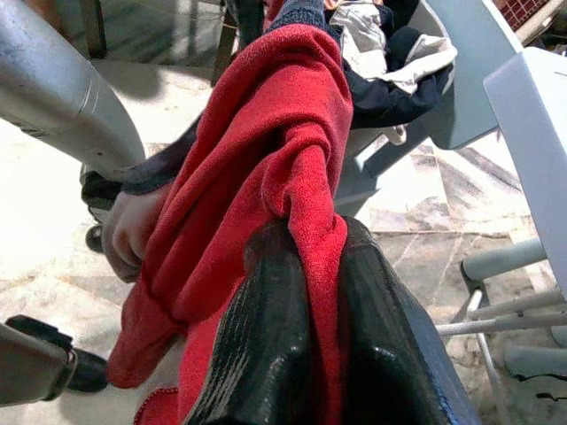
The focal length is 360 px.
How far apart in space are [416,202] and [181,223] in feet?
3.789

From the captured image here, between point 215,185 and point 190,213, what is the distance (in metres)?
0.015

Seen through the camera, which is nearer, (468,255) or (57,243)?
(57,243)

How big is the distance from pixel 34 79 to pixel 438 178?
4.013 feet

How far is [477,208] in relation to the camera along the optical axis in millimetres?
1247

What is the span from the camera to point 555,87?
29.1 cm

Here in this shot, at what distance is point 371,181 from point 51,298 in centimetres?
73.6

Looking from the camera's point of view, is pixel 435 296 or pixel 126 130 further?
pixel 435 296

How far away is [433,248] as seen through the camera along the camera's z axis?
1118 millimetres

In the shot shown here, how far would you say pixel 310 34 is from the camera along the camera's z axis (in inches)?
4.03

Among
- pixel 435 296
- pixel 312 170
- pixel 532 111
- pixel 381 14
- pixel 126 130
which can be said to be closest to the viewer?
pixel 312 170

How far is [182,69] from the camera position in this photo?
3.637ft

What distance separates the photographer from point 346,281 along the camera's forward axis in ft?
0.206

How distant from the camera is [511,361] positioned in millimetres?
1010

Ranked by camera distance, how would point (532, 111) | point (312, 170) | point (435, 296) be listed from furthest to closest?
point (435, 296) > point (532, 111) > point (312, 170)

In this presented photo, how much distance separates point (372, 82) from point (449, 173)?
38.26 inches

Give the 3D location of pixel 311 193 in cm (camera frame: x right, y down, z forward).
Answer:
(0.6, -0.3, 7.4)

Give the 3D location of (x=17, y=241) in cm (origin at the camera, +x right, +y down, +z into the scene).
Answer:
(-57.6, 6.9, 77.4)

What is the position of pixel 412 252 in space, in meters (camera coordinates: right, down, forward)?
(0.395, 0.132, 1.087)

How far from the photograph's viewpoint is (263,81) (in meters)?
0.107

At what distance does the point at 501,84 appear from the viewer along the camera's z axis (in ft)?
1.049

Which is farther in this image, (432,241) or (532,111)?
(432,241)

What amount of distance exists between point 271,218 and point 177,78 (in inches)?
44.46
